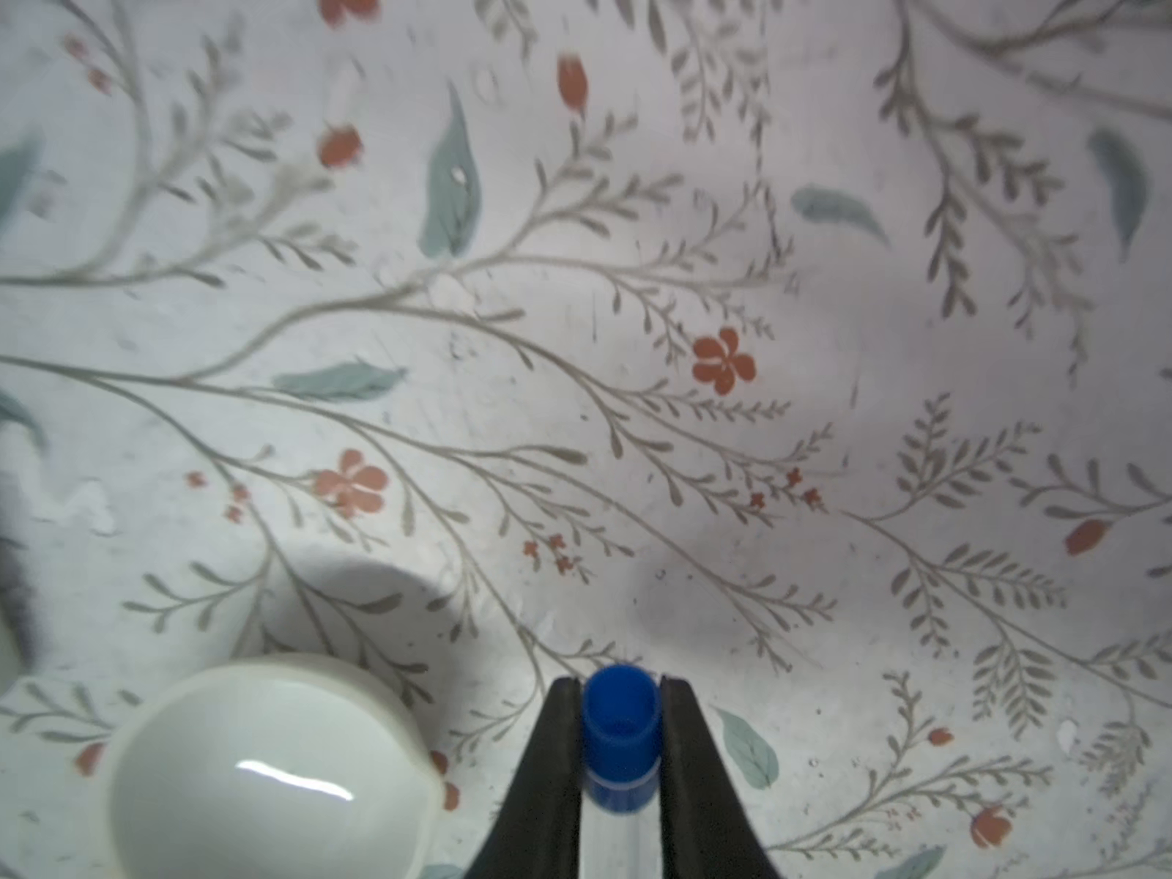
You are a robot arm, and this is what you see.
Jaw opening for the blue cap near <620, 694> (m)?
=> about 0.012 m
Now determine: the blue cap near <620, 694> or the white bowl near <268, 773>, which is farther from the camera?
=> the white bowl
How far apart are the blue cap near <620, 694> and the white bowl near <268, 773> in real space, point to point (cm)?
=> about 9.8 cm
